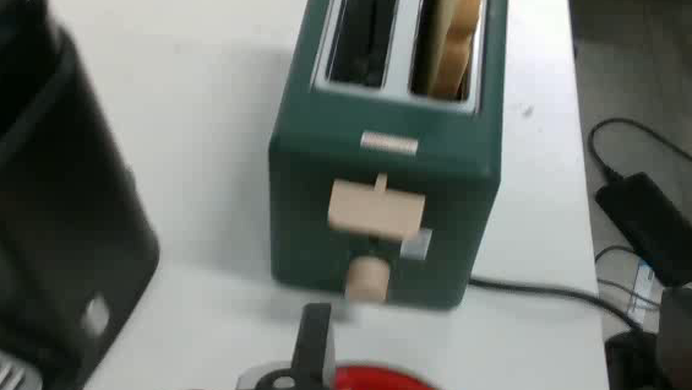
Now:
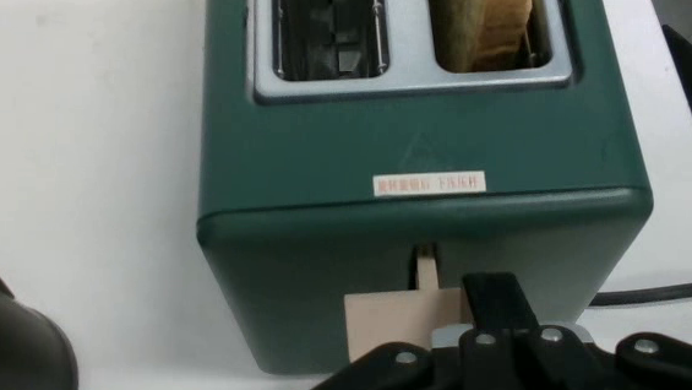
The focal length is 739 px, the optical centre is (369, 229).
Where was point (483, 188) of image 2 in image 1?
[415, 149]
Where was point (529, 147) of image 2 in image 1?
[443, 136]
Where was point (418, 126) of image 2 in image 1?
[390, 116]
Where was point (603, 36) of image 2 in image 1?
[498, 97]
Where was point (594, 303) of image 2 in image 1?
[493, 285]
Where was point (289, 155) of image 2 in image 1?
[324, 115]
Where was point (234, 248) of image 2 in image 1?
[286, 154]
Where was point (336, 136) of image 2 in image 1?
[349, 112]
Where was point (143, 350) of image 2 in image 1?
[201, 255]
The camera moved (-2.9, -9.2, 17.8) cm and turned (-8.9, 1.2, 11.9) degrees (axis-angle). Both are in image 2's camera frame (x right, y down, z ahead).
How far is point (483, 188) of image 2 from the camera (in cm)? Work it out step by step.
Same point in image 1: (415, 149)
Lens distortion: small
With the camera's turn undone = (415, 149) rotated by (8.9, -1.2, -11.9) degrees = (371, 24)
Parallax in y = 24 - 188 = -164 px
Pixels from centre = 24 - 229 = -205 px
Depth = (focal length * move down - pixels from centre * move ahead) / parallax = (739 * (-9.2) - (-205) * 17.8) / (-164) = (-6798.8 - (-3649)) / (-164) = -3149.8 / (-164) = 19.2 cm
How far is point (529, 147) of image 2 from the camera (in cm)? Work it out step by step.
Same point in image 1: (443, 136)
Lens distortion: small
With the camera's turn undone = (443, 136) rotated by (8.9, -1.2, -11.9) degrees = (396, 5)
Parallax in y = 5 - 147 = -142 px
Pixels from centre = 5 - 229 = -224 px
Depth = (focal length * move down - pixels from centre * move ahead) / parallax = (739 * (-9.2) - (-224) * 17.8) / (-142) = (-6798.8 - (-3987.2)) / (-142) = -2811.6 / (-142) = 19.8 cm
